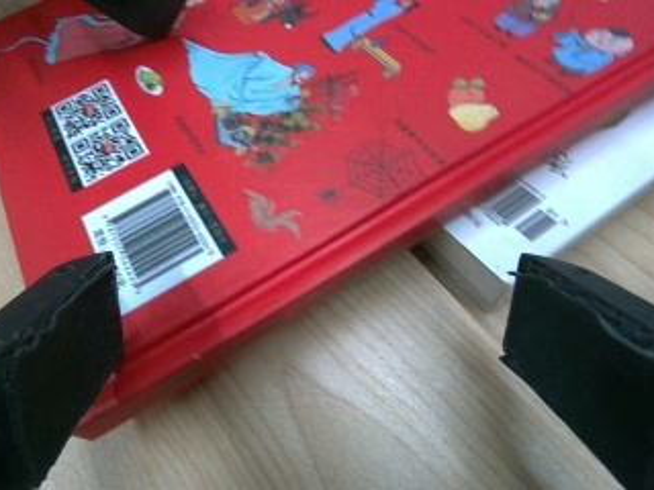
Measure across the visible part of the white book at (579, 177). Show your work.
Real size ≈ 2.0 cm
Endpoints: (562, 154), (608, 216)
Apparent size = √((608 - 562)² + (216 - 154)²) = 77 px
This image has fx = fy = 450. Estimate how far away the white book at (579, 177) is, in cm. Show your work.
Distance from the camera = focal length · real size / apparent size = 450 · 2.0 / 77 = 11.7 cm
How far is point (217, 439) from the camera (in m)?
0.110
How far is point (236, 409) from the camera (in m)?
0.113
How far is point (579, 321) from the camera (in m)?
0.069
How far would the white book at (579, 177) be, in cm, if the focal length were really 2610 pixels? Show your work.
Distance from the camera = focal length · real size / apparent size = 2610 · 2.0 / 77 = 67.8 cm
